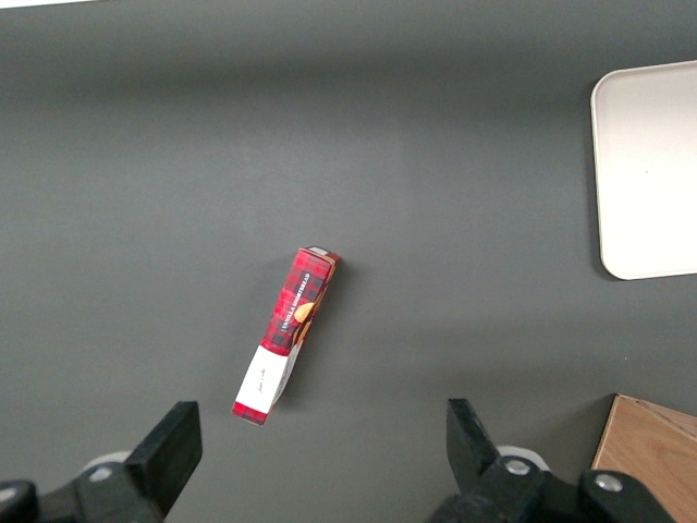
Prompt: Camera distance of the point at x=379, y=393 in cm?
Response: The point at x=379, y=393 sits about 57.5 centimetres away.

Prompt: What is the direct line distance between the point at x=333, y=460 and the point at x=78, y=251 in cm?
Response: That's roughly 45.2 centimetres.

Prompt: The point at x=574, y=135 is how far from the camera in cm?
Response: Estimated at 53.6 centimetres.

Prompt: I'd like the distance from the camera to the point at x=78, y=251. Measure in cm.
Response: Approximately 57.0 centimetres.

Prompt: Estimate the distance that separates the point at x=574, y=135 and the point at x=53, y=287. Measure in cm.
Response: About 72.0 centimetres, straight-line.

